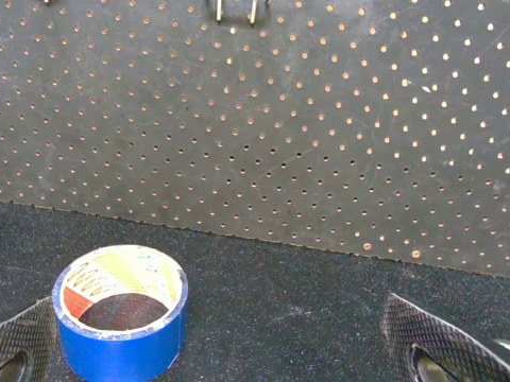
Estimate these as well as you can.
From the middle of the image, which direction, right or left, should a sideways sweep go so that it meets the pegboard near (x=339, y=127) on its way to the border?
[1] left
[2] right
[2] right
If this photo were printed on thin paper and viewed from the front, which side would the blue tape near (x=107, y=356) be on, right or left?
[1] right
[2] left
[2] left
